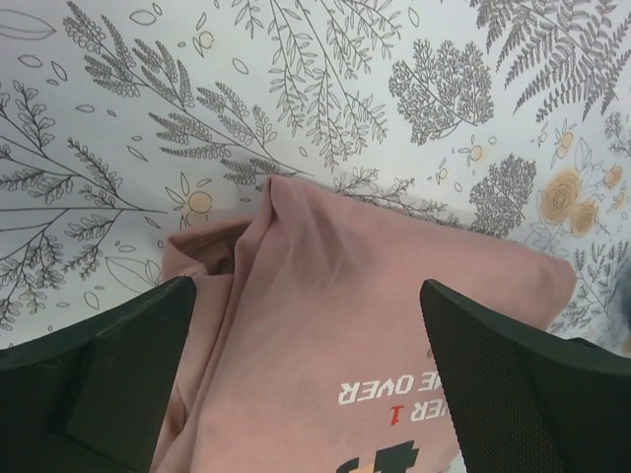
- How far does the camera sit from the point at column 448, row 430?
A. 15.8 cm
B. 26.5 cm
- B
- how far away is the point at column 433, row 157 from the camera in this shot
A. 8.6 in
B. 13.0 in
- A
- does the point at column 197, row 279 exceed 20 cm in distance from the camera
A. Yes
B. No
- B
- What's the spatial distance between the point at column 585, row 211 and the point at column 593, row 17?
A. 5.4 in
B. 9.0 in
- A
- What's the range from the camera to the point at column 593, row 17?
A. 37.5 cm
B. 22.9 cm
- B
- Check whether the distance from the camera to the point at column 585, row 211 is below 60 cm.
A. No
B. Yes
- B
